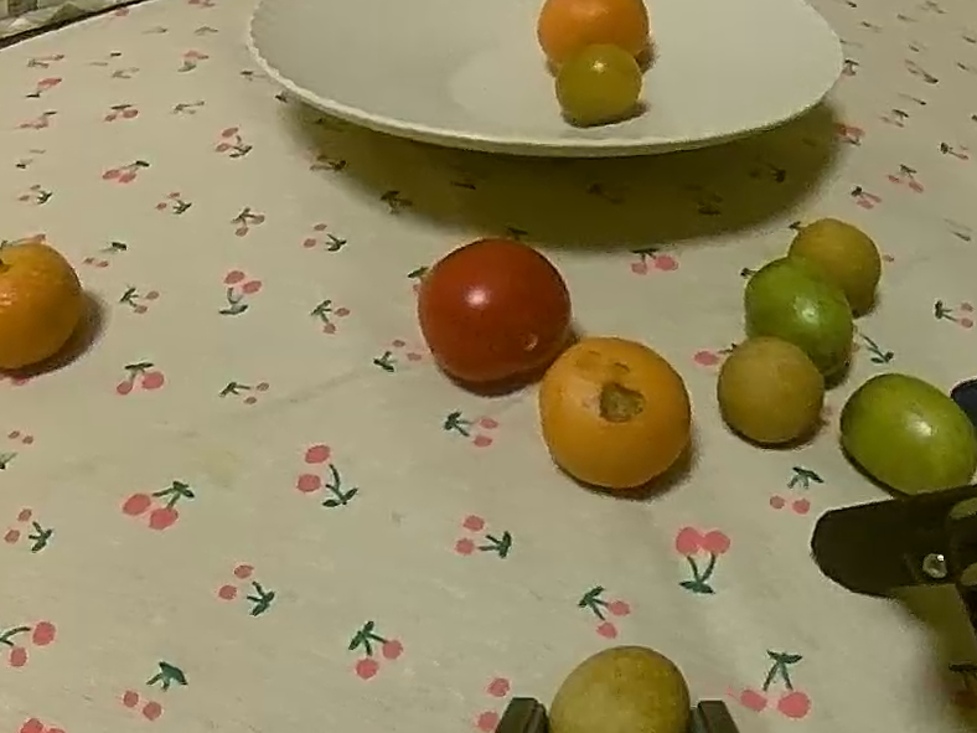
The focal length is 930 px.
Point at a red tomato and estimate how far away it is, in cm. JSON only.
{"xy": [490, 300], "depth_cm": 21.3}
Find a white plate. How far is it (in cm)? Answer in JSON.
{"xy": [407, 32], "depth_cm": 32.0}
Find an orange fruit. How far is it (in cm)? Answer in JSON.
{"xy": [21, 306], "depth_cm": 20.6}
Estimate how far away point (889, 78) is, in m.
0.373
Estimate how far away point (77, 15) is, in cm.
34.1
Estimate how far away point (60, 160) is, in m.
0.281
